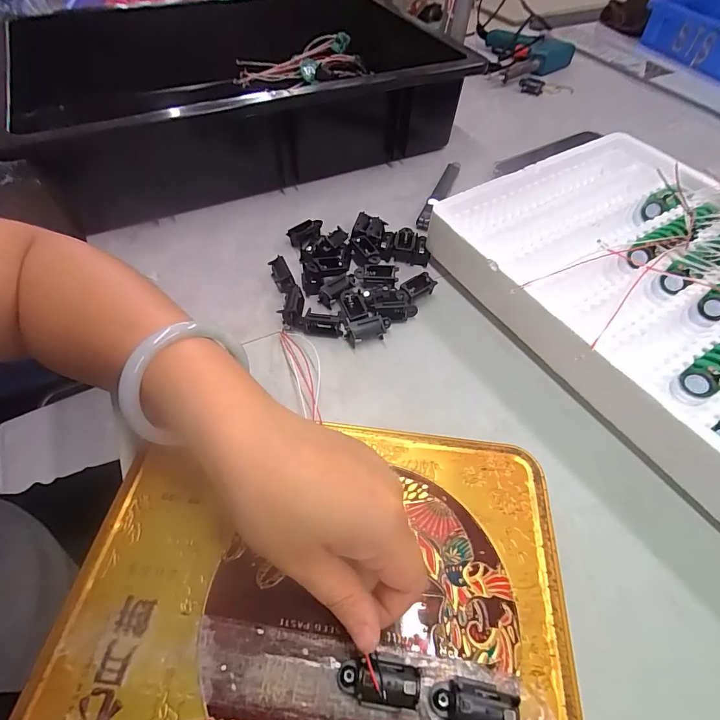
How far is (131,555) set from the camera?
206 millimetres

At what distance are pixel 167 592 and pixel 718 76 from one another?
92.9 cm

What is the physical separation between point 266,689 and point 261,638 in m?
0.019

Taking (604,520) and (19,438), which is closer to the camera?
(604,520)

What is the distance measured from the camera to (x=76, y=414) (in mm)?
763

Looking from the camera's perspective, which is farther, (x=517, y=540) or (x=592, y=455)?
(x=592, y=455)

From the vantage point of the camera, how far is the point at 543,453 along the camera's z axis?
10.02 inches

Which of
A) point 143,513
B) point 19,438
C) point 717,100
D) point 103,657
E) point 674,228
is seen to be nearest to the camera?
point 103,657

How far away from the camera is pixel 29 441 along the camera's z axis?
74.1 cm

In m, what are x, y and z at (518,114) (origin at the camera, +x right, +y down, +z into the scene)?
(0.218, -0.337, 0.553)

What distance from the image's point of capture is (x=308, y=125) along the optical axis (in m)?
0.490

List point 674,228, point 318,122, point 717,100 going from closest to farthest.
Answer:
point 674,228, point 318,122, point 717,100

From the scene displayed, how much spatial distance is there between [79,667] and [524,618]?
202mm

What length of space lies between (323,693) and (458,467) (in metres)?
0.126

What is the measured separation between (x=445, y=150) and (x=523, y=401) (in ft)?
1.114

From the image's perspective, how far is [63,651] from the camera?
18.0cm

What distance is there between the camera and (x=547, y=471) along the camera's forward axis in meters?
0.248

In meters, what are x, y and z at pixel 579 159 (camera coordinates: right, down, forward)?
(0.211, -0.192, 0.387)

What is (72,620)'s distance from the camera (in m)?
0.187

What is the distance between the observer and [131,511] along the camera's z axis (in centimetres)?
21.8

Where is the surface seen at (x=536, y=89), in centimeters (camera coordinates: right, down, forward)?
(25.1, -38.5, 57.3)

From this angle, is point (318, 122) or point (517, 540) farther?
point (318, 122)

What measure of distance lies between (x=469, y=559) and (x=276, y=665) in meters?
0.103
